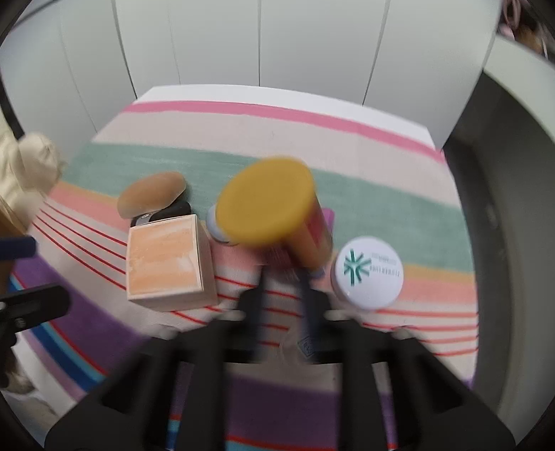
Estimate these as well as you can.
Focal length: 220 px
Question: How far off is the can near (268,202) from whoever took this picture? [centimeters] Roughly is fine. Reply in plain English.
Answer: The depth is 10 cm.

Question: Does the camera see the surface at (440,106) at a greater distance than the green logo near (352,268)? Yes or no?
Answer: yes

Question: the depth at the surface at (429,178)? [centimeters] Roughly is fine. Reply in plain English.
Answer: I'd say 22 cm.

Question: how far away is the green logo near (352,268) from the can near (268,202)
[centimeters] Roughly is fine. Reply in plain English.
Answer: Somewhere around 9 cm.

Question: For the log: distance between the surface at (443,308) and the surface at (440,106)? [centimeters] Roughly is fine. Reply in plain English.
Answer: Roughly 91 cm.

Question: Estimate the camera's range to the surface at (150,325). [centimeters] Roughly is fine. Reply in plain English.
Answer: Approximately 13 cm.

